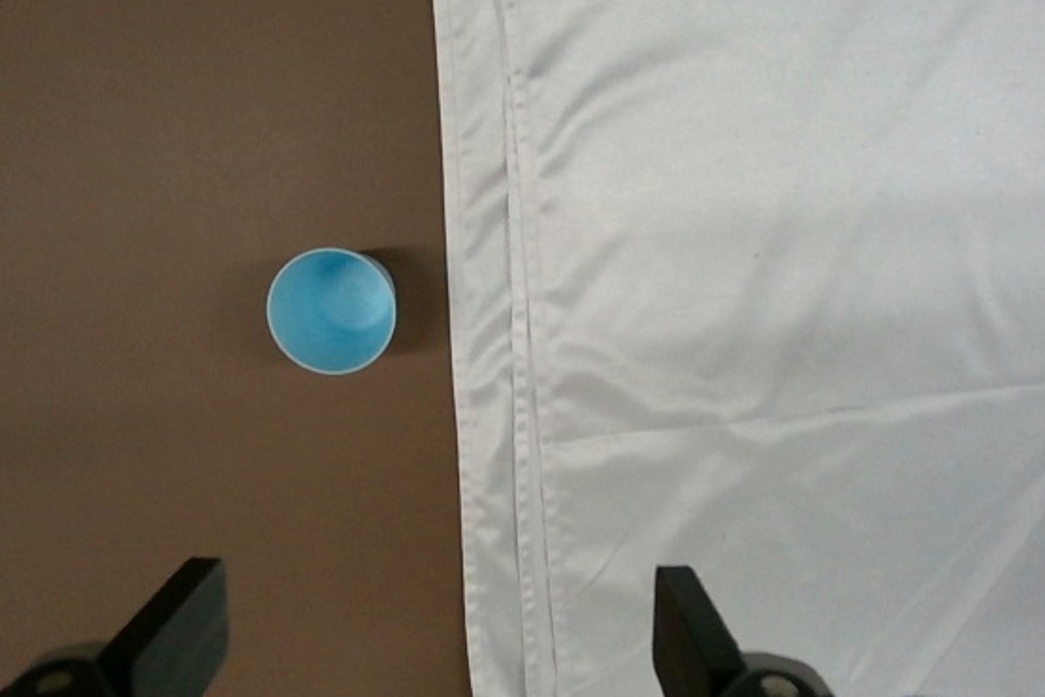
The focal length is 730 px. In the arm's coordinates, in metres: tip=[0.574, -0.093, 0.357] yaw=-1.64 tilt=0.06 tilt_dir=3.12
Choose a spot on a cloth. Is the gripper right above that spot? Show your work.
Cloth: pixel (765, 121)
Where the gripper would land: (472, 337)
Error right in the image ≈ 0.203 m
Error up in the image ≈ 0.145 m
Image right, in the arm's axes = (cos(yaw), sin(yaw)) = (cos(-1.64), sin(-1.64)) = (-0.069, -0.998)
Image up, in the arm's axes = (-sin(yaw), cos(yaw)) = (0.998, -0.069)
Move = error right × image right + error up × image up = 0.203 × (-0.069, -0.998) + 0.145 × (0.998, -0.069) = (0.131, -0.213) m
New position = tip + move = (0.574, -0.093) + (0.131, -0.213) = (0.705, -0.306) m
Distance to move = √(0.131² + (-0.213)²) = 0.250 m
Lined up (within 0.02 m)? 0.250 ≥ 0.02, so no
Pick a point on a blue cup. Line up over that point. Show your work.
Blue cup: pixel (328, 309)
Where the gripper would land: (472, 337)
Error right in the image ≈ -0.102 m
Error up in the image ≈ 0.022 m
Image right, in the arm's axes = (cos(yaw), sin(yaw)) = (cos(-1.64), sin(-1.64)) = (-0.069, -0.998)
Image up, in the arm's axes = (-sin(yaw), cos(yaw)) = (0.998, -0.069)
Move = error right × image right + error up × image up = -0.102 × (-0.069, -0.998) + 0.022 × (0.998, -0.069) = (0.029, 0.100) m
New position = tip + move = (0.574, -0.093) + (0.029, 0.100) = (0.603, 0.007) m
Distance to move = √(0.029² + 0.100²) = 0.104 m
Lined up before moving (within 0.02 m)? 0.104 ≥ 0.02, so no
